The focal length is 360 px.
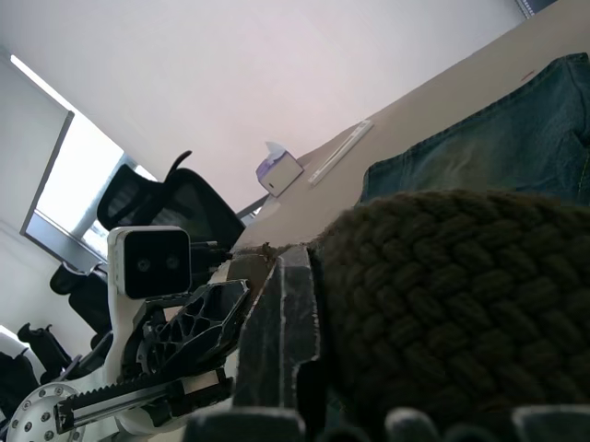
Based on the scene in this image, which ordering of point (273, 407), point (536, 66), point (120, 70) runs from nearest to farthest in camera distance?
point (273, 407) < point (536, 66) < point (120, 70)

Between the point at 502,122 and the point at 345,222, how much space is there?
0.352 metres

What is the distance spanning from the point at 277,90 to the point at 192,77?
30.1 centimetres

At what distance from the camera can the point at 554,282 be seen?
0.066 m

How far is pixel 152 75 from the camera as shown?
120.0cm

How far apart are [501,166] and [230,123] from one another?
3.330 feet

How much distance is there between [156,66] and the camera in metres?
1.167

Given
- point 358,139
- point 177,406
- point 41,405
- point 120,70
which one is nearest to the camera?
point 177,406

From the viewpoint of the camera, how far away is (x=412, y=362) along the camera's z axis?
0.068m

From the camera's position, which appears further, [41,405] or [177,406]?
[41,405]

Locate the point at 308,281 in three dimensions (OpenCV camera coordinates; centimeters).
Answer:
(0.3, 1.4, 7.8)

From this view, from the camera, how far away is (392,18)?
772 millimetres

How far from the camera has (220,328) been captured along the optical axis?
0.558ft

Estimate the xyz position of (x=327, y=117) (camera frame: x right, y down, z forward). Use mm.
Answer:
(91, -281, 1021)

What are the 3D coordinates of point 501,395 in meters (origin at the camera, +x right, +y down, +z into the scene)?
(0.036, 0.031, 0.062)

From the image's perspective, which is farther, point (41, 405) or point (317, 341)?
point (41, 405)

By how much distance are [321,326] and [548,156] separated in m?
0.287

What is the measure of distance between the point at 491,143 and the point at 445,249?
33.1cm

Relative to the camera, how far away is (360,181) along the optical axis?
21.82 inches

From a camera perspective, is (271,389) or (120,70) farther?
(120,70)

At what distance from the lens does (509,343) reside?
6.5 cm

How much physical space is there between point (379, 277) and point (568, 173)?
250 mm

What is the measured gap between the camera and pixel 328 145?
82.8cm
